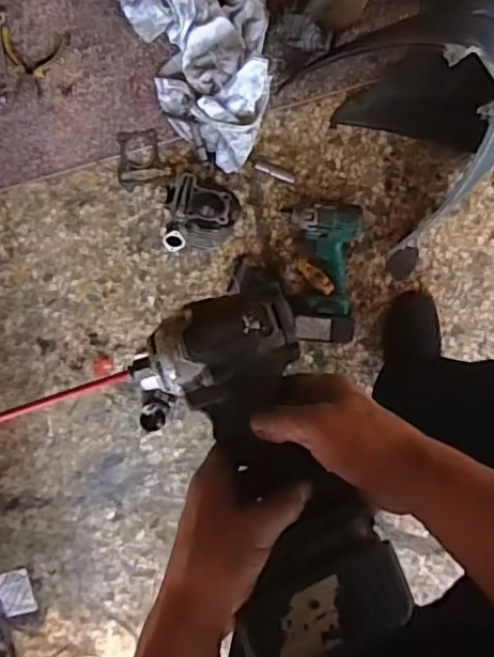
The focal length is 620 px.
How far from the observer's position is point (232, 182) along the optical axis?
107.7 cm

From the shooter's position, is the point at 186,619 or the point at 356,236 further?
the point at 356,236

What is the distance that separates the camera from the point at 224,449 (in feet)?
1.610

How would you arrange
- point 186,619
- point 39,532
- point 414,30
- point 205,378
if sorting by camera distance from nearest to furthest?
point 186,619 → point 205,378 → point 414,30 → point 39,532

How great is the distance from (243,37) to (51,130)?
0.384 m

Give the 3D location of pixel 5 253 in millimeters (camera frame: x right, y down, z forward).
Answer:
(-443, -142, 1137)

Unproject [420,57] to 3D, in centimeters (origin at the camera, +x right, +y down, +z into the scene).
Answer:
(29.6, -46.1, 97.7)

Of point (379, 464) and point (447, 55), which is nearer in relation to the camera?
point (379, 464)

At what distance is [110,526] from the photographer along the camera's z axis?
125.8 cm

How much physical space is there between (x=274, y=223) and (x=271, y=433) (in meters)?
0.709

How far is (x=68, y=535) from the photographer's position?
4.167ft

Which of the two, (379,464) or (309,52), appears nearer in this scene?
(379,464)

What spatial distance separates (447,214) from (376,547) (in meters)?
0.761

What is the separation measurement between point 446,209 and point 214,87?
0.459 m

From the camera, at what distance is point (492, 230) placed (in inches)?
41.75

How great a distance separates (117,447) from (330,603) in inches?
33.22

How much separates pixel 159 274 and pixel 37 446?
0.409 m

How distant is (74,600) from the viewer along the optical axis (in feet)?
4.248

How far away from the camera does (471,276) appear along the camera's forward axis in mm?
1087

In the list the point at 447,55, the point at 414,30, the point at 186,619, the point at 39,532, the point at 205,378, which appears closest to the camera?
the point at 186,619

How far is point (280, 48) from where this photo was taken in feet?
3.310

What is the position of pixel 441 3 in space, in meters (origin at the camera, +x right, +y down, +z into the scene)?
(0.333, -0.556, 0.970)

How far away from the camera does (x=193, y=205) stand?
103.7 centimetres
